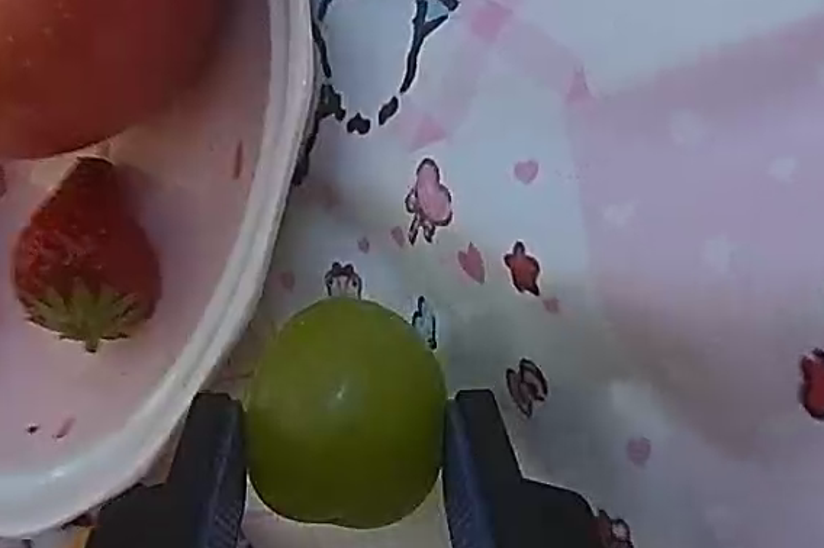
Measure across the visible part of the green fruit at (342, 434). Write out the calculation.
Real size: about 3.4 cm
Edge pixels: (333, 523), (356, 298)
Size in pixels = sqrt((356 - 333)^2 + (523 - 298)^2) = 226 px
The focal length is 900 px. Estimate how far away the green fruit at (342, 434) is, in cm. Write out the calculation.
Depth = focal length * real size / size in pixels = 900 * 3.4 / 226 = 13.5 cm
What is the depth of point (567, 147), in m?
0.13
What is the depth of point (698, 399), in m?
0.11
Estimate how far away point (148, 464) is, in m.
0.15
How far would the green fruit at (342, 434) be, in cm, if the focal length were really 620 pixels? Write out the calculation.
Depth = focal length * real size / size in pixels = 620 * 3.4 / 226 = 9.3 cm
